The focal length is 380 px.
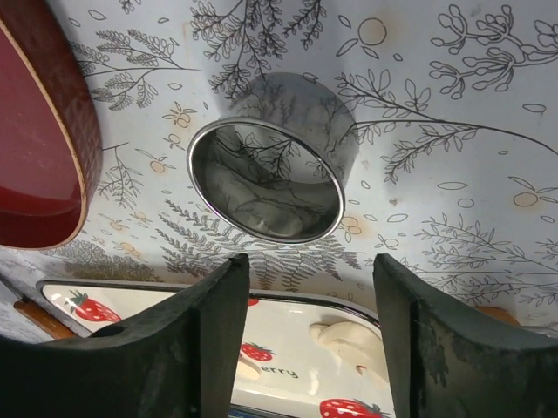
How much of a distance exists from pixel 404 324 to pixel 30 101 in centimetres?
20.6

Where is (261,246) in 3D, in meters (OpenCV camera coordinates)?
(-0.010, 0.023, 0.231)

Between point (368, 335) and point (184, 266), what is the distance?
0.465ft

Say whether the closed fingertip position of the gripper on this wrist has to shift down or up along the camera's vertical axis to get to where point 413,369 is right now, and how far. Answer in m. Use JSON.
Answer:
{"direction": "down", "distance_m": 0.019}

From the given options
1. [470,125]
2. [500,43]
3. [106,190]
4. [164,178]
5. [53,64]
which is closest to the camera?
[500,43]

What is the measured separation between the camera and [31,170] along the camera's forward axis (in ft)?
0.82

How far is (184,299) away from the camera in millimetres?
100

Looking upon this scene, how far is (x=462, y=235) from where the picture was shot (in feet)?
0.55

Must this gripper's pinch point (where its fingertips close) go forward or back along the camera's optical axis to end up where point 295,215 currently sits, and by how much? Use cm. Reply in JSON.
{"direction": "forward", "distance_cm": 2.5}

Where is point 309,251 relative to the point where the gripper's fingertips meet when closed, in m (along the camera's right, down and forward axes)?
(0.005, 0.004, 0.068)

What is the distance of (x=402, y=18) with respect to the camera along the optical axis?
4.44 inches

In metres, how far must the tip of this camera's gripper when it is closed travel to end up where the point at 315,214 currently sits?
0.03

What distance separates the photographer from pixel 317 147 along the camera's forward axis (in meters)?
0.13

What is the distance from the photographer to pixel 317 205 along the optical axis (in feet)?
0.56

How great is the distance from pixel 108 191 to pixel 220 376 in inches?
6.86

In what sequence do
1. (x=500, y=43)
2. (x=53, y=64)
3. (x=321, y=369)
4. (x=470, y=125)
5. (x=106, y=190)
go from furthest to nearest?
(x=321, y=369) → (x=106, y=190) → (x=53, y=64) → (x=470, y=125) → (x=500, y=43)

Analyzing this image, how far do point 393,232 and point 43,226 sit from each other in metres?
0.24

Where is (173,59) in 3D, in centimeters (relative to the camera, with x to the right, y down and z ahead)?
(-4.2, -6.0, 15.5)

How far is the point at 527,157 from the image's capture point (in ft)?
0.42

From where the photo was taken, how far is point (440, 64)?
118mm

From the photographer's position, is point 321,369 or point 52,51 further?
point 321,369

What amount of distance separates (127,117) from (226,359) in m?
0.13

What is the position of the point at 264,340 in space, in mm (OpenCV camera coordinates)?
(-12, 115, 332)

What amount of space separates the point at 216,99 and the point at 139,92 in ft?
0.12

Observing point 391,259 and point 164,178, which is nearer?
point 391,259

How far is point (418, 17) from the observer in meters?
0.11

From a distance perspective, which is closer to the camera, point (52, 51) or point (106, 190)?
point (52, 51)
